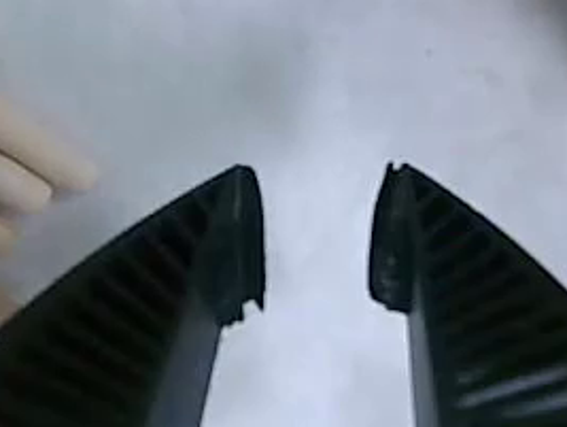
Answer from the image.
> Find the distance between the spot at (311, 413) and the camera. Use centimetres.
16.0
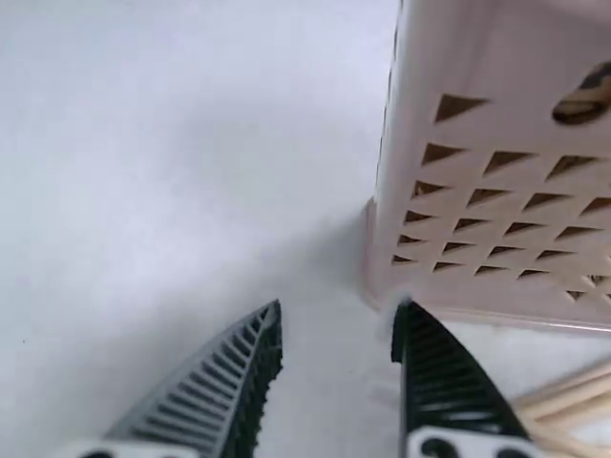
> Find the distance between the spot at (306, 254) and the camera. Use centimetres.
22.1
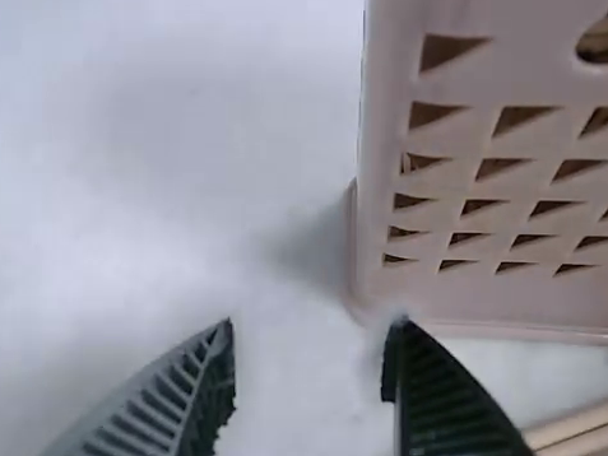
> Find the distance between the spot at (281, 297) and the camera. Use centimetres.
21.2
